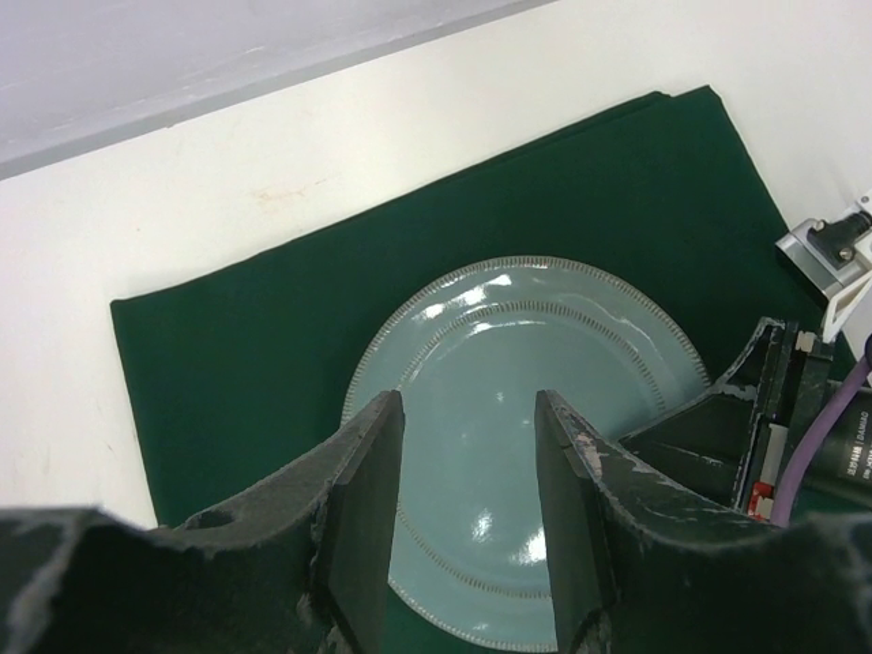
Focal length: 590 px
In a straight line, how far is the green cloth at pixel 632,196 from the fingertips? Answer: The fingertips are 0.300 metres from the green cloth at pixel 632,196.
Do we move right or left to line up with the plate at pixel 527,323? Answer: Confirmed: right.
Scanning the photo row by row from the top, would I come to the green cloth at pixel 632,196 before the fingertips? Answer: Yes.
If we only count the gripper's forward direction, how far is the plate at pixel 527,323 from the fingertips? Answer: The plate at pixel 527,323: 0.165 metres.
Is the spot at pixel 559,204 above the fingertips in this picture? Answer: Yes.
